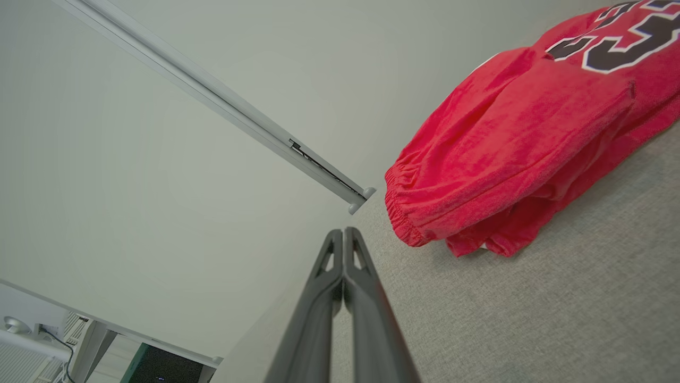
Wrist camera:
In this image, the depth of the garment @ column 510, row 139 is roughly 17 cm.
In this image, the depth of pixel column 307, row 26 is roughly 60 cm.
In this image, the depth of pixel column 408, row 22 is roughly 61 cm.
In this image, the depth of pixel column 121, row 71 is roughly 62 cm.
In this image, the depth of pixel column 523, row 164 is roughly 16 cm.
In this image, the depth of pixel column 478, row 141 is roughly 19 cm.
